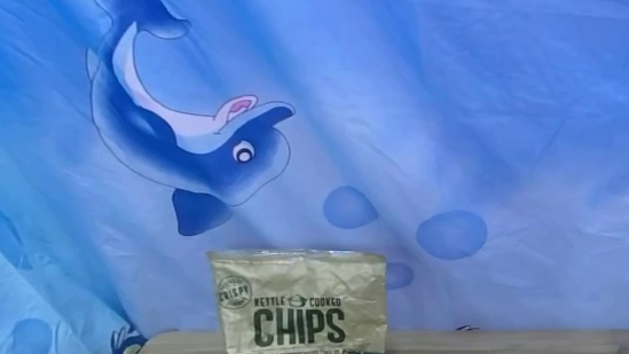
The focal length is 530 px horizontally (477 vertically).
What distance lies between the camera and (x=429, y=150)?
57.9cm

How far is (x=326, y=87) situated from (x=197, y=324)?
51.0 centimetres

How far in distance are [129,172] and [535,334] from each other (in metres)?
0.590

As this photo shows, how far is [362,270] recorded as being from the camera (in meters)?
0.643

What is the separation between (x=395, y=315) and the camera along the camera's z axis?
773 mm

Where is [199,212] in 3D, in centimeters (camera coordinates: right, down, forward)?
(-13.8, 5.2, 73.1)

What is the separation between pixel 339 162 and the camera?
63.1 centimetres

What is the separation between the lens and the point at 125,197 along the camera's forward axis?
733 millimetres

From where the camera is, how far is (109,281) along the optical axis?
84.1 cm

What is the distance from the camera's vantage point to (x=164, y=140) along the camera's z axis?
661 millimetres

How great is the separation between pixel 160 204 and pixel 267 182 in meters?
0.147

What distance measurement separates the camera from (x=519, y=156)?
0.542 m

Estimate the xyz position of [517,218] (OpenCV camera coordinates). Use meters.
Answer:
(0.236, 0.051, 0.600)

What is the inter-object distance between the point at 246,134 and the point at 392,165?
167 mm

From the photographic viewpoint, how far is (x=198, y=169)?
0.682 meters

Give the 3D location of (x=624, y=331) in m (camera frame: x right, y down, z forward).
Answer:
(0.447, 0.250, 0.683)
